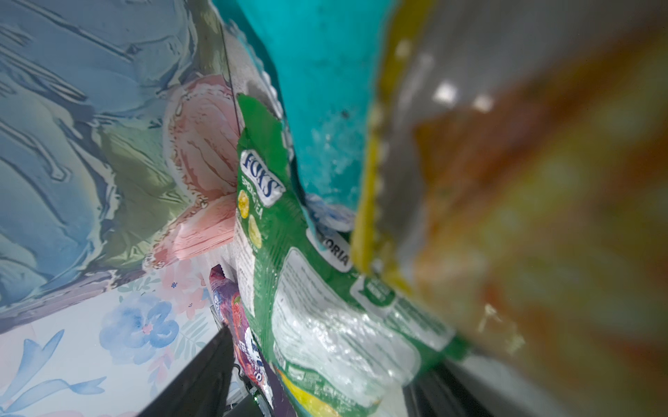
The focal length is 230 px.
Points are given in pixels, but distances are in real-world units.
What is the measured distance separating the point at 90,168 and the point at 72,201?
1.3 cm

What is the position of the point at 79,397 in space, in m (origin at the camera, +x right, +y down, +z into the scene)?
(-0.476, 0.358, 0.470)

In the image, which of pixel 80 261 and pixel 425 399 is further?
pixel 80 261

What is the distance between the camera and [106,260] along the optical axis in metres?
0.106

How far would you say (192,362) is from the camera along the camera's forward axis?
0.072 m

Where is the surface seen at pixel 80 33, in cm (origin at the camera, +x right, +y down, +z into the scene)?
(-7.8, -5.5, 7.8)

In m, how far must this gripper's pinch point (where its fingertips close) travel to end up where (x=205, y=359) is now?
0.040

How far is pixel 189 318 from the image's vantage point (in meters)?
0.591

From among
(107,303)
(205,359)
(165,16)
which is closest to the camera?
(205,359)

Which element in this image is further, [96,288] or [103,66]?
[96,288]

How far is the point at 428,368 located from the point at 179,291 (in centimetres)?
64.1

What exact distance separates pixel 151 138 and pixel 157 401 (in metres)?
0.091

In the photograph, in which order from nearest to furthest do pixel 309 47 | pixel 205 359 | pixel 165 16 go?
pixel 309 47 < pixel 205 359 < pixel 165 16

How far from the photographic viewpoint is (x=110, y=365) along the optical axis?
0.497m

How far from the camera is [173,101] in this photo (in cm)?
10.6

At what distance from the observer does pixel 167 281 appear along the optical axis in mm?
557

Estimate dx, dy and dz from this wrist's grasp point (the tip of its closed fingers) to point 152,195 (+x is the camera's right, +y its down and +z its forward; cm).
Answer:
(-7.5, -5.6, 1.4)

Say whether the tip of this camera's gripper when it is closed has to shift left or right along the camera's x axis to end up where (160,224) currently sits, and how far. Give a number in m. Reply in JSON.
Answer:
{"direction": "left", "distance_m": 0.076}

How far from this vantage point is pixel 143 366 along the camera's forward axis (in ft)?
1.757

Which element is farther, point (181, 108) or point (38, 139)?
point (181, 108)

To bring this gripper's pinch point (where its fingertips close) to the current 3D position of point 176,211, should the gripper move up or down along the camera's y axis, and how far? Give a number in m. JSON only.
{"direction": "up", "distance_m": 0.049}

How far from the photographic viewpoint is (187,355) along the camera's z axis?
59.3 centimetres

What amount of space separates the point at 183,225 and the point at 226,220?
0.090 feet

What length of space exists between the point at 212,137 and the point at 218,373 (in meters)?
0.107

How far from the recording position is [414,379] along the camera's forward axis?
0.078m

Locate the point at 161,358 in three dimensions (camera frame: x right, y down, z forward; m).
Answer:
(-0.368, 0.335, 0.558)

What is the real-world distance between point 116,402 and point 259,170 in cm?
71.5
